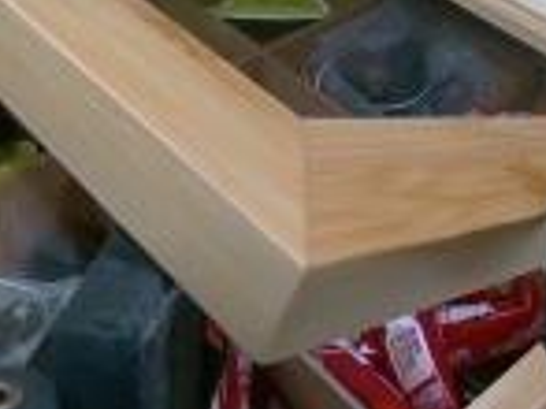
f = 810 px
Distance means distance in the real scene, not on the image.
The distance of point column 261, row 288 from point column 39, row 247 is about 18.8 cm.
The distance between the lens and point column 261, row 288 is 7.5 cm.
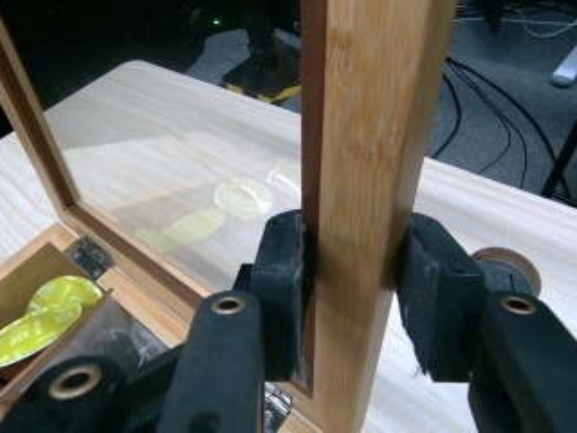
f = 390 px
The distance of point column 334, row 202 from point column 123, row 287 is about 17.6 cm.
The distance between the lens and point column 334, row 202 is 8.4 cm.
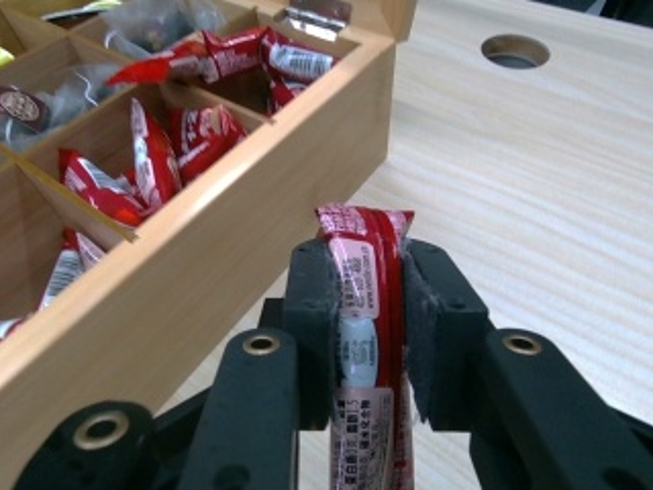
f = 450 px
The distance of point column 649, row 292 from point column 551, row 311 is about 4.8 cm.
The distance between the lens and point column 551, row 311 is 20.2 cm.
